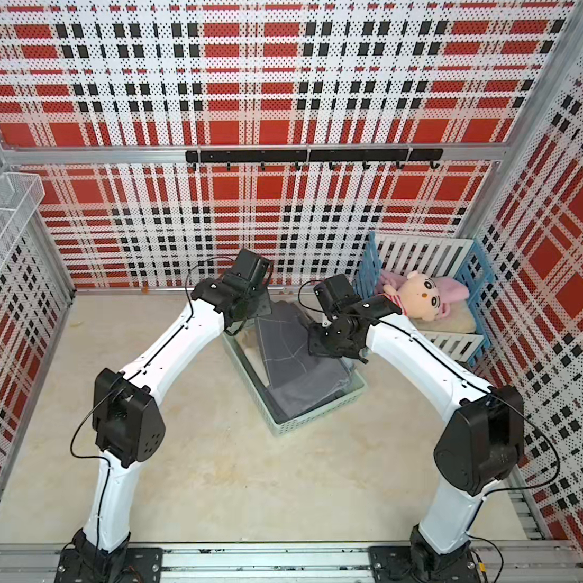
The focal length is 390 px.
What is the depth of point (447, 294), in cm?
104.3
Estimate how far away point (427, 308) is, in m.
0.989
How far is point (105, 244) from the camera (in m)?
1.156
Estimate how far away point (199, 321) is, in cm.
62.0
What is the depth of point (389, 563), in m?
0.747
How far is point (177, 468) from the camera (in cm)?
88.0
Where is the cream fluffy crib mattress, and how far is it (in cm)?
(461, 316), 105.2 cm
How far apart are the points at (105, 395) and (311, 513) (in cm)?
53.0
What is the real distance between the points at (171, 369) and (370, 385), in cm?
54.9
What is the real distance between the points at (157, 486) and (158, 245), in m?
0.678
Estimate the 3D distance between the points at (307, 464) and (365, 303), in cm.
43.9
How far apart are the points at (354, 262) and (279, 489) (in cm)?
72.9
